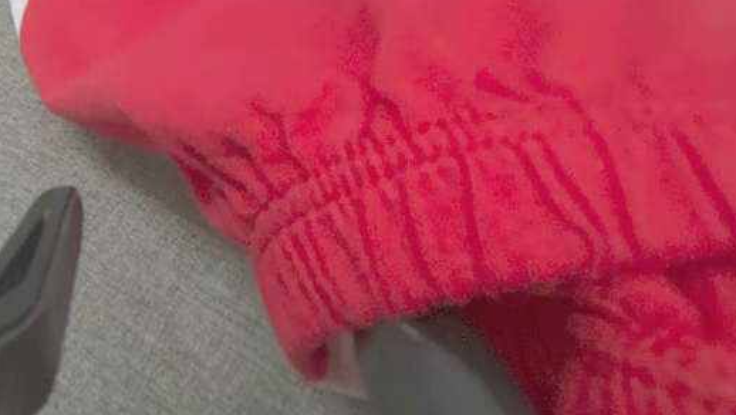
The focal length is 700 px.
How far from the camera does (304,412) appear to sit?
0.454 feet

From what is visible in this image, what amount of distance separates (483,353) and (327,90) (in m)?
0.040

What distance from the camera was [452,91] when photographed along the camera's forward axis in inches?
3.76

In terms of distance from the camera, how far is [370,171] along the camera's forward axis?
0.091m

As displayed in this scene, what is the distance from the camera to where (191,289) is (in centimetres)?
15.0

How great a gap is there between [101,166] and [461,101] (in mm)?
104

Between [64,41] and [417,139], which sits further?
[64,41]

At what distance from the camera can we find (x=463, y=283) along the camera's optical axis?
86 millimetres

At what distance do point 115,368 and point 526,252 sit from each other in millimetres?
95

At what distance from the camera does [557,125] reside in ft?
0.299

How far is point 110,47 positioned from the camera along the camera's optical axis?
6.55 inches

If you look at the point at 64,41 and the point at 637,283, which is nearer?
the point at 637,283

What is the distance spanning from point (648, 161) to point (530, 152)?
0.013 m

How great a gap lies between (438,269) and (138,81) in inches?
2.56

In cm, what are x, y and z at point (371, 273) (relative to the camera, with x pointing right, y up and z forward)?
(0.0, -0.8, 8.9)

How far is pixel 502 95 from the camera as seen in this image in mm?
95

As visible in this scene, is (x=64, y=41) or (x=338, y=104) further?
(x=64, y=41)

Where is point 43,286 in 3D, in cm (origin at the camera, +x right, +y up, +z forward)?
(-4.0, -1.0, 8.2)

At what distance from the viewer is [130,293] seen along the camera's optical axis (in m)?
0.150

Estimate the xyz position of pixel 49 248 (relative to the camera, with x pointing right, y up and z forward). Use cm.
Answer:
(-4.2, -0.6, 8.8)
